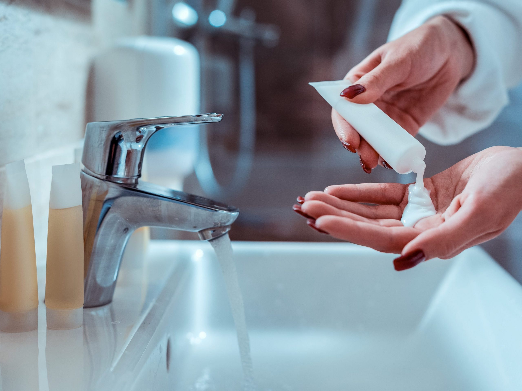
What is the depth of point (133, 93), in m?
0.542
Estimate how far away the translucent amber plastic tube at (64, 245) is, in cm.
33.1
